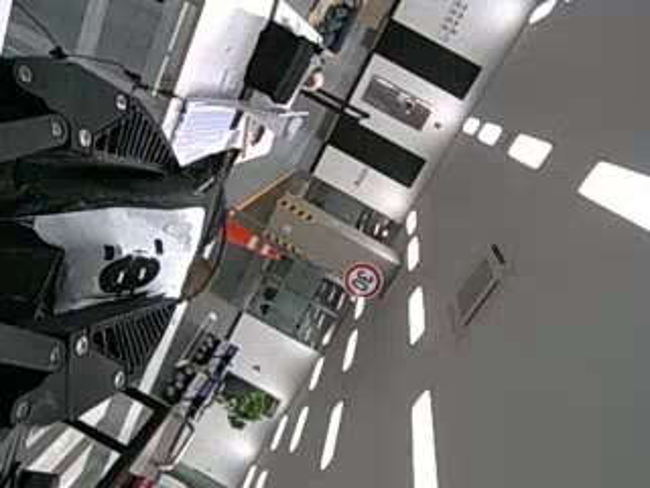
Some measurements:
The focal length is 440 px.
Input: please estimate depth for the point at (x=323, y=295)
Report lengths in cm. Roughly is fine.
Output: 955
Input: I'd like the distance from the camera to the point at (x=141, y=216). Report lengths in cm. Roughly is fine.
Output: 17
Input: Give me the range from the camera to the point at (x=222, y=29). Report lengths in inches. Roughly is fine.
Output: 41
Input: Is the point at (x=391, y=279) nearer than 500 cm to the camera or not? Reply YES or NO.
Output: NO
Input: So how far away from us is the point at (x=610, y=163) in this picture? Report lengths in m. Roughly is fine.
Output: 3.17
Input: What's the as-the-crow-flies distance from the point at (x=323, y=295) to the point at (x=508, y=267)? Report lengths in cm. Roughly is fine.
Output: 596
